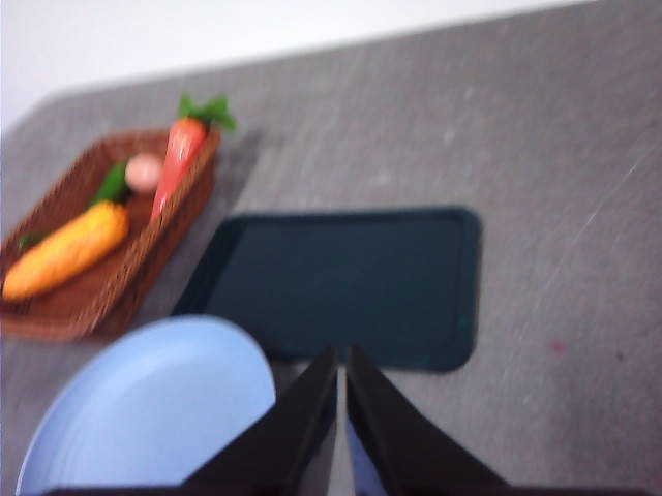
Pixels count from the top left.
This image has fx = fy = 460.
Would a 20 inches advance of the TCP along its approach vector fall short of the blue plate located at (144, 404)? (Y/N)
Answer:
N
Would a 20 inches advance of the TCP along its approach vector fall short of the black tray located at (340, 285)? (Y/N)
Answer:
N
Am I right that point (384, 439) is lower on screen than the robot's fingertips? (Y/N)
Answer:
Y
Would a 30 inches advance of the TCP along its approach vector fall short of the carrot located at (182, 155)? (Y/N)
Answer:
N
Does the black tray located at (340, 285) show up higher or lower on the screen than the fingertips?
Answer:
higher
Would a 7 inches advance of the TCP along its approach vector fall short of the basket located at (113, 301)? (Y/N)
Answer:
Y
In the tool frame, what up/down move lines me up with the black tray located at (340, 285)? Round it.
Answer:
4 inches down
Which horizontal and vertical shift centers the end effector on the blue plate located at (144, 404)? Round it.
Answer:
6 inches to the left / 7 inches down
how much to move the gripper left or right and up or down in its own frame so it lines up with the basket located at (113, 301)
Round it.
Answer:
7 inches to the left / 4 inches down
